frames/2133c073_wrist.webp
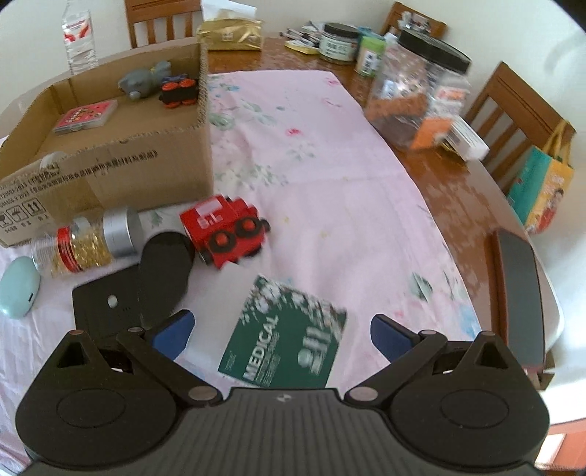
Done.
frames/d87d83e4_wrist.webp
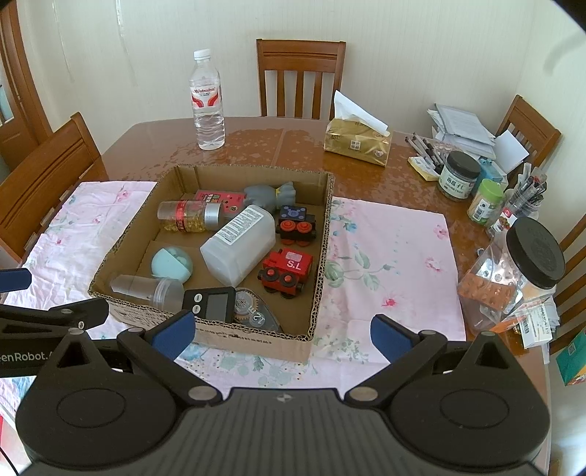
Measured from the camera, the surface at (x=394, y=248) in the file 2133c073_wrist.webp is 8.6 in away.
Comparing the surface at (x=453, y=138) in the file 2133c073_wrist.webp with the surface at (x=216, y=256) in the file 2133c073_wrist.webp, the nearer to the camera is the surface at (x=216, y=256) in the file 2133c073_wrist.webp.
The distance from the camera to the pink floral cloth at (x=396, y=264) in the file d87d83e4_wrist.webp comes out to 14.1 in.
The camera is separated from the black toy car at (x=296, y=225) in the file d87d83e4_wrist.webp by 13.8 in.
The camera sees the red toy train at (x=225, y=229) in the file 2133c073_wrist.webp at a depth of 7.3 in.
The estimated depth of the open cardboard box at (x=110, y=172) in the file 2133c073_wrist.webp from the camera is 6.4 in.
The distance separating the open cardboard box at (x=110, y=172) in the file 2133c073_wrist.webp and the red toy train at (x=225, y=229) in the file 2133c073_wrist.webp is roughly 3.8 in.
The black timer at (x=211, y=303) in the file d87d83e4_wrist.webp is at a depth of 11.5 in.
